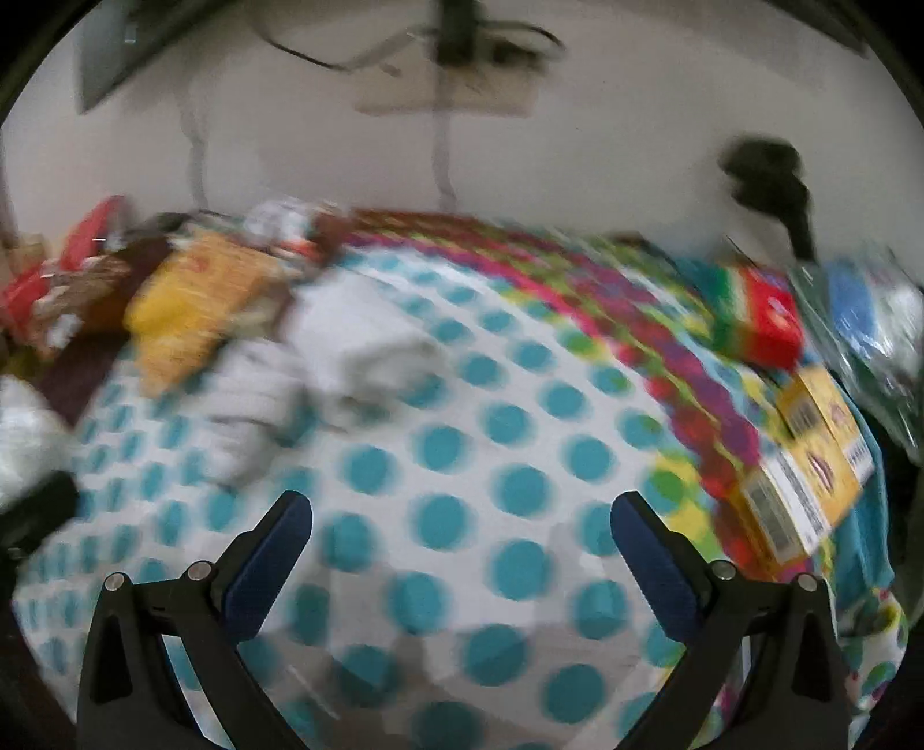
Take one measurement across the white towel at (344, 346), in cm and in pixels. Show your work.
Physical size: about 5.0 cm
Endpoints: (306, 371), (400, 310)
Apparent size = sqrt((400 - 306)^2 + (371 - 310)^2) = 112 px
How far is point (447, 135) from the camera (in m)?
0.278
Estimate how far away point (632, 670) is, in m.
0.090
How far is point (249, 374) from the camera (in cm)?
14.0
